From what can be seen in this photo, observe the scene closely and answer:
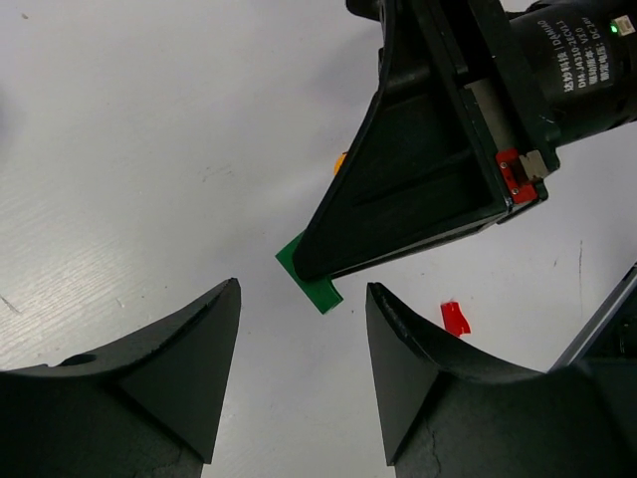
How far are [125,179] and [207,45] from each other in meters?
0.135

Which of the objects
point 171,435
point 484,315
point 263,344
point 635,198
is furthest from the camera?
point 635,198

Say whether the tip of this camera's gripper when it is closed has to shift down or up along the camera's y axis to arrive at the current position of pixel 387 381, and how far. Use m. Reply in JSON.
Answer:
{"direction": "down", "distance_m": 0.020}

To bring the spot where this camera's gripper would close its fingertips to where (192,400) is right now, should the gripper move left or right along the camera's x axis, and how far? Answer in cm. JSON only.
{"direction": "left", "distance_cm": 2.5}

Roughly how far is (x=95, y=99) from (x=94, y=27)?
0.187 feet

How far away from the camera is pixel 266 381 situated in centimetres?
32.6

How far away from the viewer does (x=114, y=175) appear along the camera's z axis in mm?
296

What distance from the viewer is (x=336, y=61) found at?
0.374 m

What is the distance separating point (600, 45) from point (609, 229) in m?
0.473

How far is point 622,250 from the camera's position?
514 mm

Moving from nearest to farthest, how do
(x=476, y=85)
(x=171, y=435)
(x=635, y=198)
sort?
1. (x=171, y=435)
2. (x=476, y=85)
3. (x=635, y=198)

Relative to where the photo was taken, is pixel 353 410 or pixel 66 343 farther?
pixel 353 410

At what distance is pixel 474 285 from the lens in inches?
16.37

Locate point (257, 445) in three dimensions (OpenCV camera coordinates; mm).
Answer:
(-49, 169, 319)

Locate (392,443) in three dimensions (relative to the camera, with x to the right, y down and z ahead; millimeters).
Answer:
(19, 52, 100)

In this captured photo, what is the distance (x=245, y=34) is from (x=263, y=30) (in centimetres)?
1.8

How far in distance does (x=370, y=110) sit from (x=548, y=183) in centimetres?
41.2

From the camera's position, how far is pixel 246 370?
0.321 metres

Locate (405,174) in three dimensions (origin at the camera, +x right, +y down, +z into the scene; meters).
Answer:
(0.034, -0.025, 0.149)

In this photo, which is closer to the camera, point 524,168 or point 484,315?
point 524,168

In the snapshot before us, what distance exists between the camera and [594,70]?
13.6 cm

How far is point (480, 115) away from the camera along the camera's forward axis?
5.17 inches

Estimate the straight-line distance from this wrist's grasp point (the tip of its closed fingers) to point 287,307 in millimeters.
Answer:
194

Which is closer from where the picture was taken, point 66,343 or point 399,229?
point 399,229

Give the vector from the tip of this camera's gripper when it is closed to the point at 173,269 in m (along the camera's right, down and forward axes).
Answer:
(-0.107, 0.004, 0.157)

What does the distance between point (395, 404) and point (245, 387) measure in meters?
0.251

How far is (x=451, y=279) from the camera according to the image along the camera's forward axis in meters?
0.405
